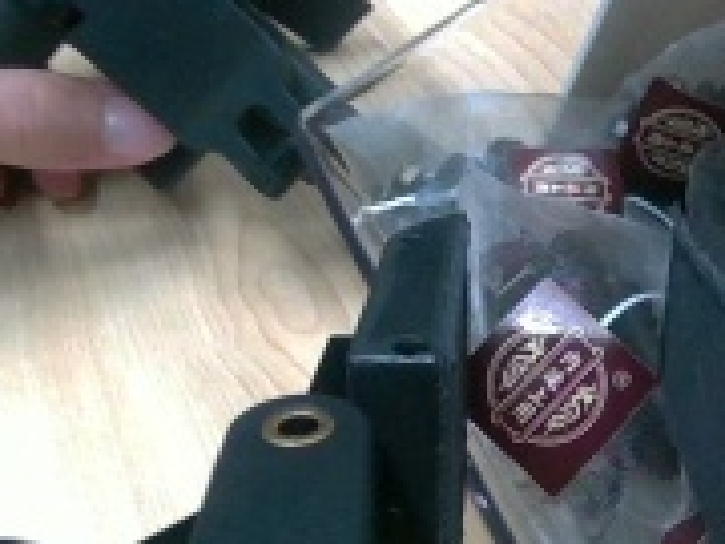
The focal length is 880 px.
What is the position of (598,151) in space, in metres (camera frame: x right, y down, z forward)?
(0.043, -0.022, 0.154)

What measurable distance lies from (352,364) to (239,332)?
14.8cm

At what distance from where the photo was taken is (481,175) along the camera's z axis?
0.15 metres

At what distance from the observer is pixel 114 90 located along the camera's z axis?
0.21 m

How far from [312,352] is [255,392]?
0.02 metres

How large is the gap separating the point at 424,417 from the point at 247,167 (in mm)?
127

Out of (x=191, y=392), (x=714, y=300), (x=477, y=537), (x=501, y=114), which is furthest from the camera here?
(x=191, y=392)

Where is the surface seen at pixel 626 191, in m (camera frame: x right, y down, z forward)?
(0.047, -0.014, 0.149)

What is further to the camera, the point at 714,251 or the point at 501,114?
the point at 501,114

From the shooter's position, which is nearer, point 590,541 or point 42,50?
point 590,541

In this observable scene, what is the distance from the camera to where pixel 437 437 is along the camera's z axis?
7.7cm

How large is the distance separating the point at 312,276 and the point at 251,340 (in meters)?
0.03

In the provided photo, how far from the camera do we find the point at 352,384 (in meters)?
0.08

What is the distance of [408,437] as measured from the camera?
0.08 metres

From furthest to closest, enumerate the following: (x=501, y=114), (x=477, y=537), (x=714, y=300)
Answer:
(x=477, y=537), (x=501, y=114), (x=714, y=300)

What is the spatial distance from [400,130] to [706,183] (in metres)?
0.06

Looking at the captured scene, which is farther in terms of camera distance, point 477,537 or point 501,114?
point 477,537

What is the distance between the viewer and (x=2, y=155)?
0.20 meters

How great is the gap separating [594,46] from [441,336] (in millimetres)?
109

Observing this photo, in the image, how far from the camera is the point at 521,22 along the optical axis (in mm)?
320

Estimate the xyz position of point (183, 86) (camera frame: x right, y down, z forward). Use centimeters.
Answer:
(-3.6, -3.9, 18.7)

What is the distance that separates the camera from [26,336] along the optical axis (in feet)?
0.72

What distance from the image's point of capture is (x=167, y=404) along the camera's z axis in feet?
0.68
